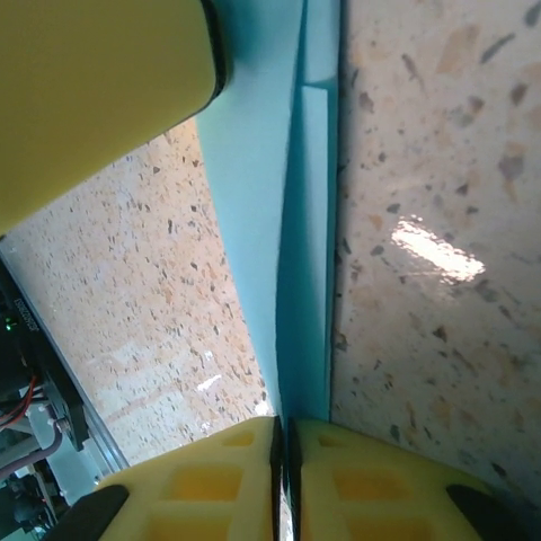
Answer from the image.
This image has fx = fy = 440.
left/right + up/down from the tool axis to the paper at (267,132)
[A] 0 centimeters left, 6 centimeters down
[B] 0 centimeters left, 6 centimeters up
B
